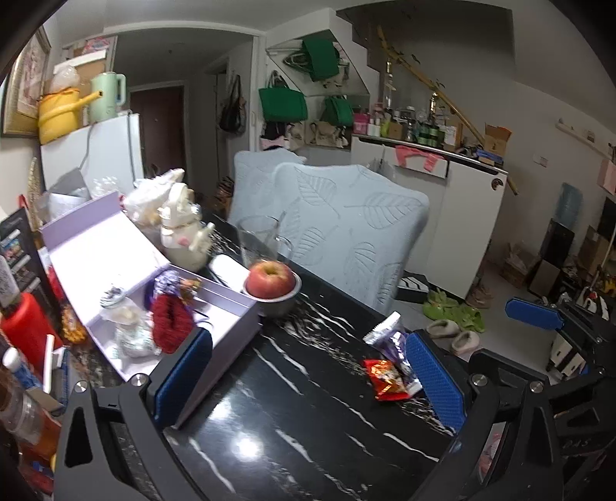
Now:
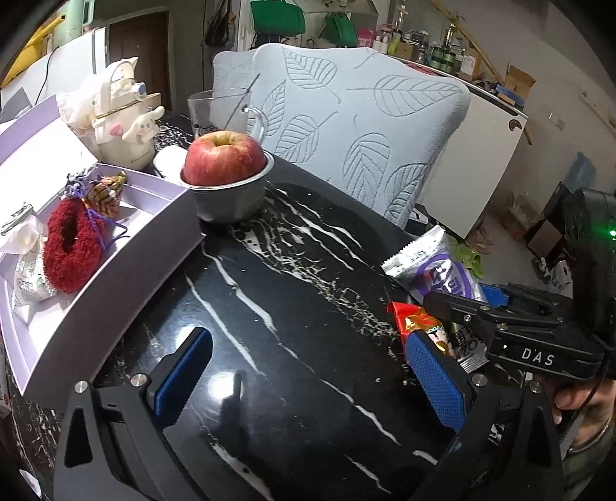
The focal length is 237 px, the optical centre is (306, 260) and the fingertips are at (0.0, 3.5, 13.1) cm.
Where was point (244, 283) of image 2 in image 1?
[288, 351]
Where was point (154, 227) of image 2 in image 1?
[239, 323]
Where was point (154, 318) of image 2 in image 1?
[236, 370]
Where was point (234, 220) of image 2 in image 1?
[278, 315]
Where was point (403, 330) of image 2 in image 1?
[370, 373]
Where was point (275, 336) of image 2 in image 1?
[307, 377]
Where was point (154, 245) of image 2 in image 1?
[238, 332]
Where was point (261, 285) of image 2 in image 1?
[297, 352]
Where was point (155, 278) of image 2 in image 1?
[236, 349]
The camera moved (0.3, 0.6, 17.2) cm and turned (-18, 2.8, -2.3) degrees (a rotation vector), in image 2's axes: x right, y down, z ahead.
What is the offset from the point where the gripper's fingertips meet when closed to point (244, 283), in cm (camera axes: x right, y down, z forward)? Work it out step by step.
Same point in image 1: (288, 351)
Lens distortion: small
With the camera's turn undone = (288, 351) rotated by (18, -2.8, 2.3) degrees = (276, 272)
Disparity in x = 276 - 244 = 32 px
Pixels from centre = 276 - 306 = -30 px
Depth = (focal length * move right - pixels from centre * move ahead) / disparity = (237 * 0.3 - (-30) * 17.2) / 32 = (71.1 - (-516)) / 32 = 587.1 / 32 = 18.3 cm
Right of the camera = (x - centre x) * depth / focal length = (244 - 306) * 18.3 / 237 = -4.8 cm
Down from the camera = (y - centre y) * depth / focal length = (283 - 260) * 18.3 / 237 = 1.8 cm
Offset = (right, down, depth) - fingertips = (-4.8, 1.8, 18.3) - (0.0, 3.5, 13.1) = (-4.8, -1.7, 5.2) cm
Between the fingers? no
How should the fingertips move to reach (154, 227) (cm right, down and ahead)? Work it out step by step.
Same point in image 1: (239, 323)
Lens distortion: too large to triangulate
Estimated depth: about 15.0 cm
Right of the camera: about -11.4 cm
Down from the camera: about -2.5 cm
Offset = (right, down, depth) - fingertips = (-11.4, -2.5, 15.0) - (0.0, 3.5, 13.1) = (-11.4, -6.0, 1.9) cm
Between the fingers? no
